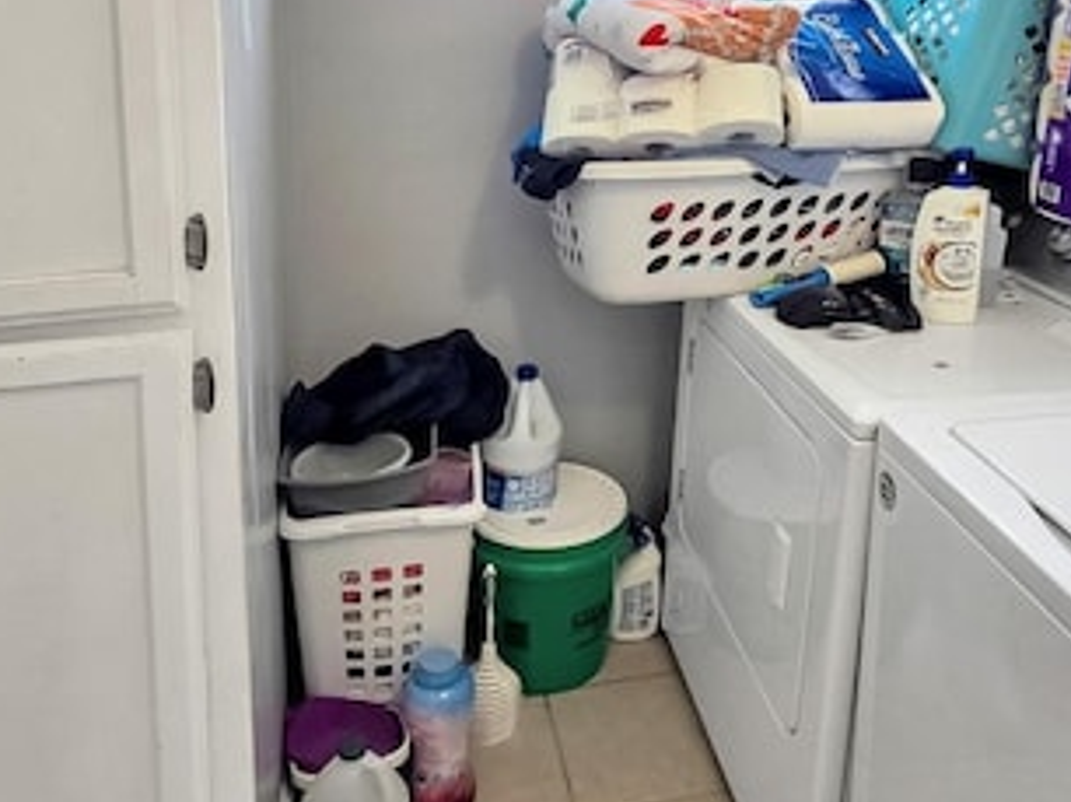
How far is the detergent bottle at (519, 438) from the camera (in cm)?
237.9
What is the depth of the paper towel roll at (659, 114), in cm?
199.1
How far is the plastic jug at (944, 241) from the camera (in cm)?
196.7
